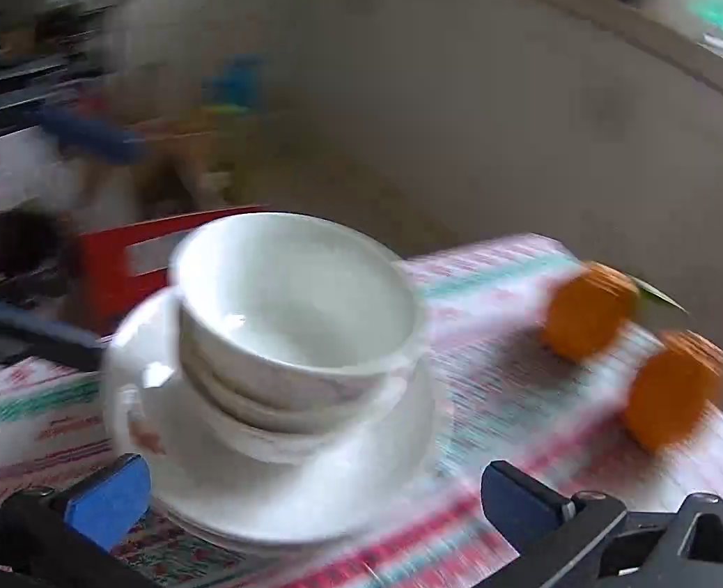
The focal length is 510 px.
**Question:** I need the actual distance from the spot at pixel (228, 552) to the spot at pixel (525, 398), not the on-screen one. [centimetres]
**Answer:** Approximately 23.3 centimetres.

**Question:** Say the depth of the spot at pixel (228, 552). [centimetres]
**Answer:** 22.8 centimetres.

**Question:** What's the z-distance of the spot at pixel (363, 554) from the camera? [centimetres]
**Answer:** 24.4 centimetres.

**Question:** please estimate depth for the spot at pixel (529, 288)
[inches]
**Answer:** Close to 18.3 inches.

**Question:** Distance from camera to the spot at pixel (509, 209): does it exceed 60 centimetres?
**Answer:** yes

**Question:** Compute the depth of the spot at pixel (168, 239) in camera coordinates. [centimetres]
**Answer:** Maybe 79.3 centimetres.

